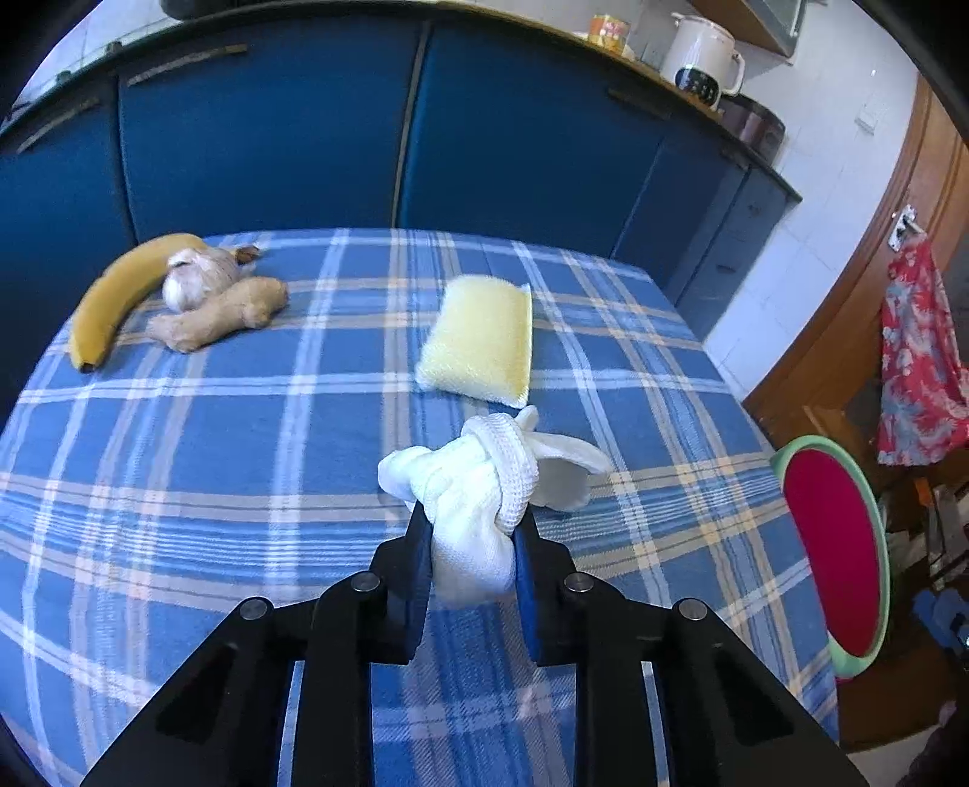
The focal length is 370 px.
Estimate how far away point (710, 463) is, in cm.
19.3
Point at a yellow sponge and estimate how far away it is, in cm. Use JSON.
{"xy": [476, 351], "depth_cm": 17.9}
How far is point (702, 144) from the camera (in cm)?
51.6
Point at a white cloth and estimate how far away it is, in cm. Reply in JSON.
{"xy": [476, 485], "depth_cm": 10.2}
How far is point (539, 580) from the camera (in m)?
0.079
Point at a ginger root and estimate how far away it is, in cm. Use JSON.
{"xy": [250, 301], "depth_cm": 17.5}
